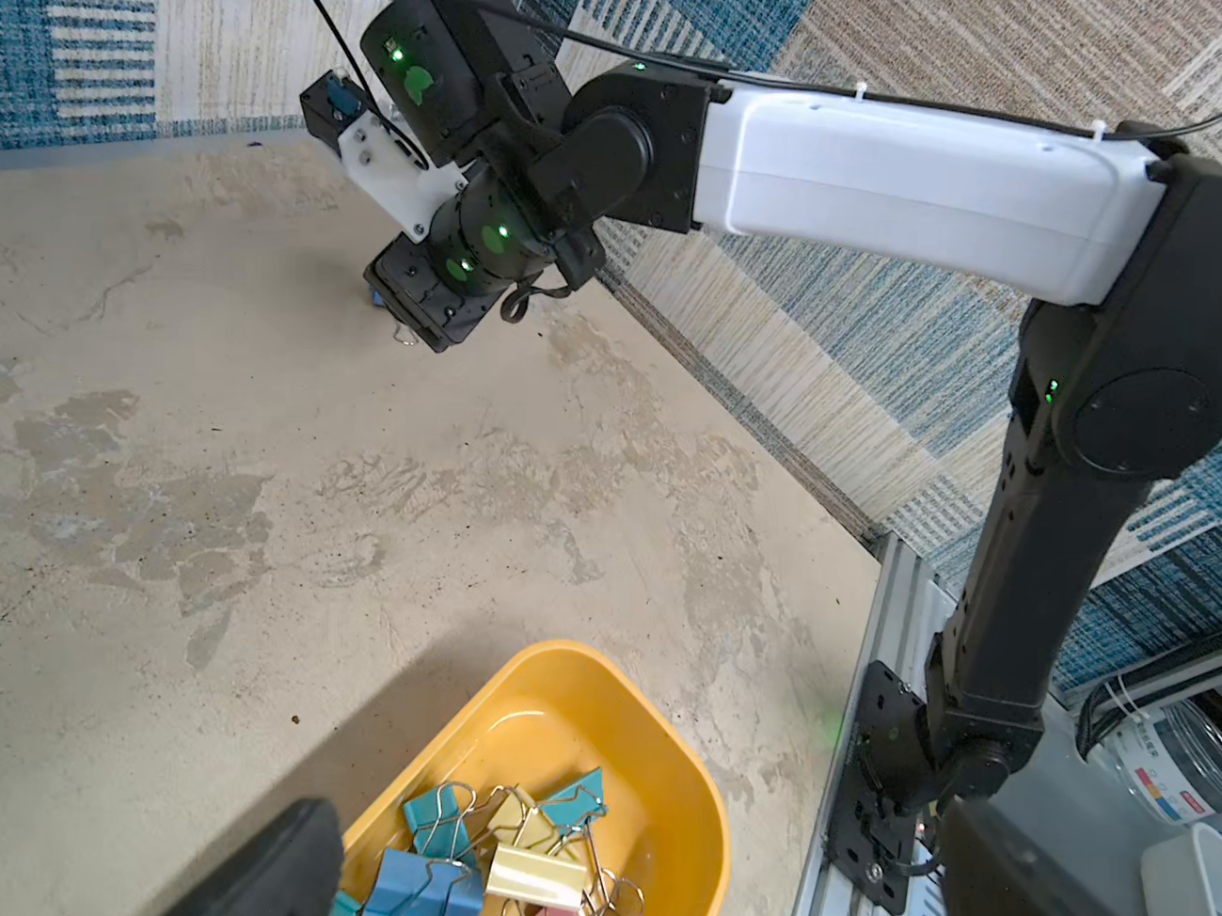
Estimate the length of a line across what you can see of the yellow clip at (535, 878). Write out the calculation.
Physical span ≈ 4.9 cm
Edges: (490, 868), (584, 889)
Apparent span = sqrt((584 - 490)^2 + (889 - 868)^2) = 96 px
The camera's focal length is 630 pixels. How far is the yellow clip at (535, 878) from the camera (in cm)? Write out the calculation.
Depth = focal length * physical span / apparent span = 630 * 4.9 / 96 = 32.2 cm
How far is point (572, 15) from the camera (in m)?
0.672
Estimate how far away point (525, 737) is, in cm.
39.1
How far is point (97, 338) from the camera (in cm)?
38.7
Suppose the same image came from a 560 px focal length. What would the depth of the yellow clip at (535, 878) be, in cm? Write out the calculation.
Depth = focal length * physical span / apparent span = 560 * 4.9 / 96 = 28.6 cm
